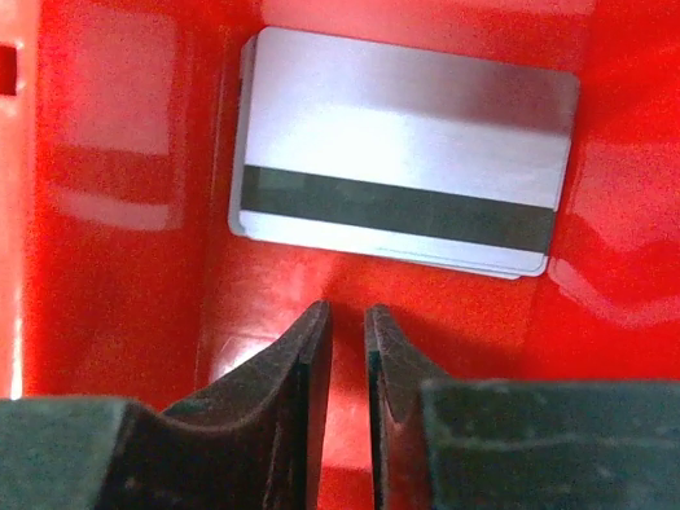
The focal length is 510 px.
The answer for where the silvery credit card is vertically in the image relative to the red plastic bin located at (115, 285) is up.
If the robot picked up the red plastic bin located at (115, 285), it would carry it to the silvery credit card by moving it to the right in the frame.
